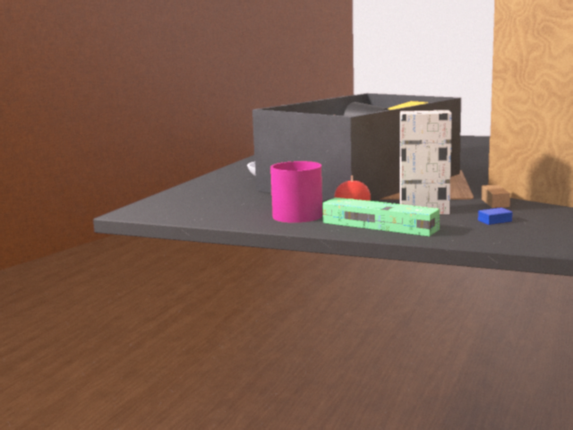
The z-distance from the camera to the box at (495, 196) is 4.5 feet.
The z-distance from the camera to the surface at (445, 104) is 5.2 feet.
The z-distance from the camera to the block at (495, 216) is 4.2 feet.
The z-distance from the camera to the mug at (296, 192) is 4.3 feet.
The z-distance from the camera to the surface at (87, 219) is 15.0 feet.
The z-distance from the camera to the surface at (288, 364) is 9.4 feet.
